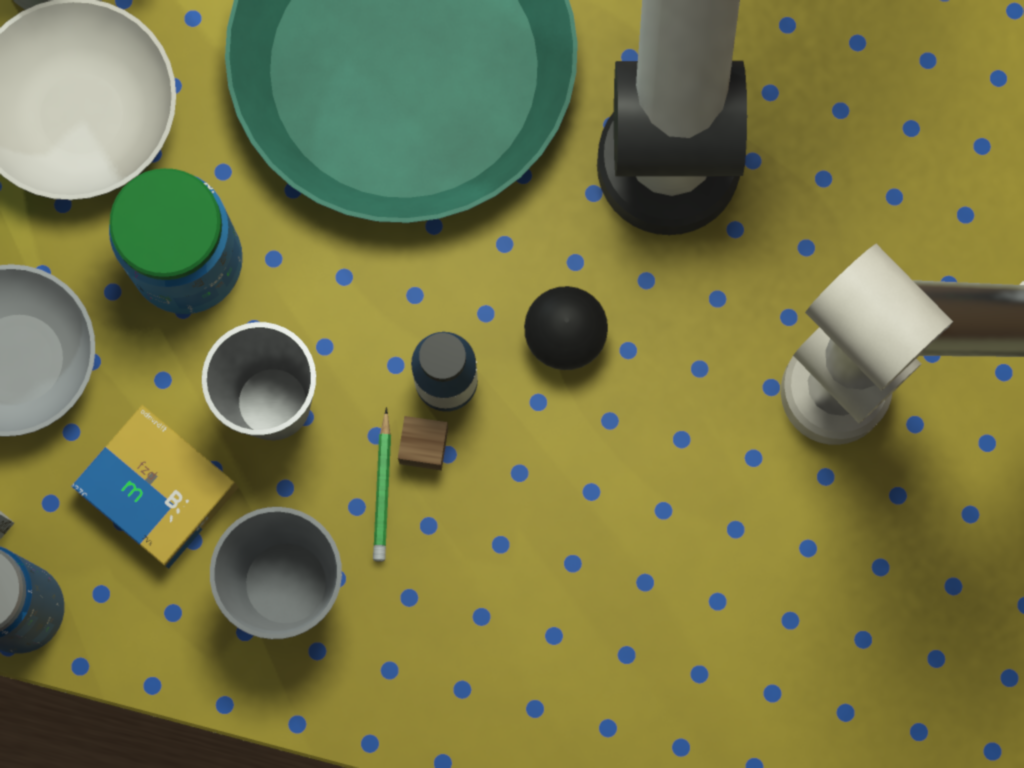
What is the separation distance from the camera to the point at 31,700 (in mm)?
2407

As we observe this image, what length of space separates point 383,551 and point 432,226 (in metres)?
0.228

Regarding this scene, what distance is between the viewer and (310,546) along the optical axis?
5.829ft

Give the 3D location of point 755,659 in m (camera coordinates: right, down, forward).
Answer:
(0.163, 0.185, 1.782)

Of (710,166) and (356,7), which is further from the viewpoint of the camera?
(356,7)

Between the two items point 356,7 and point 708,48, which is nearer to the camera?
point 708,48

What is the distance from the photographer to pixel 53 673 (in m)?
1.781

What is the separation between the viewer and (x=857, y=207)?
6.014ft

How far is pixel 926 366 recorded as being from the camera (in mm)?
1815

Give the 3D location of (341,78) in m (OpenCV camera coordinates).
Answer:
(-0.118, -0.212, 1.845)

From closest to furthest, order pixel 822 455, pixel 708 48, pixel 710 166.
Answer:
pixel 708 48 < pixel 710 166 < pixel 822 455

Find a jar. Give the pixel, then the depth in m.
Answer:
(175, 240), 1.709 m

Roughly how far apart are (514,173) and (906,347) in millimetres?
436

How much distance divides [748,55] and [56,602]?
1.984ft

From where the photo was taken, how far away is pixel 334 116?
1840 mm

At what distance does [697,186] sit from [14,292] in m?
0.470

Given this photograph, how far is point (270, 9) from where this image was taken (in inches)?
72.46

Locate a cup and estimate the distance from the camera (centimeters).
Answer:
(260, 380), 181.0 centimeters

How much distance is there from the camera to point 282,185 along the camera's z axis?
1.837 meters
